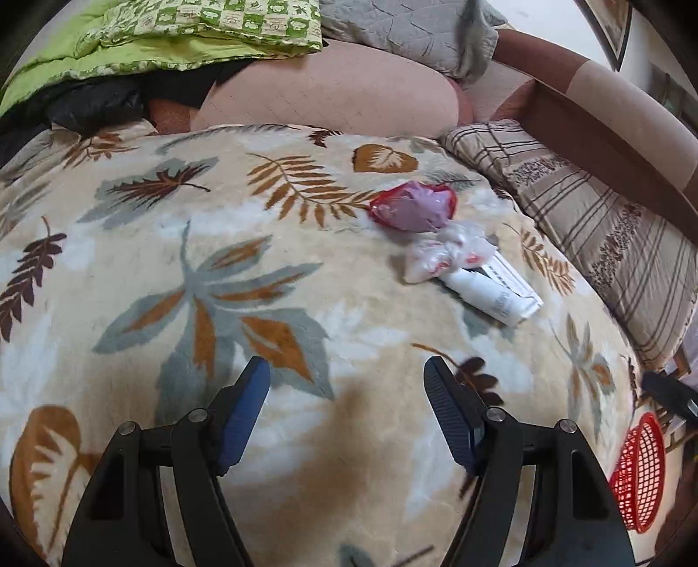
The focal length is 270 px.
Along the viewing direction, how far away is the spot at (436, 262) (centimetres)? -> Approximately 21.1 cm
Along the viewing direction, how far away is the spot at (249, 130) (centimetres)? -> Approximately 35.1 cm
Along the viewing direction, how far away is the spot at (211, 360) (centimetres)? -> Approximately 13.4 cm
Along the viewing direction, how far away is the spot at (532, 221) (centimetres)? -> Approximately 41.1 cm
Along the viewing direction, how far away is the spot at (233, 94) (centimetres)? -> Approximately 34.8 cm
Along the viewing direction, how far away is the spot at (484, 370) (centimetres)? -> Approximately 18.2 cm
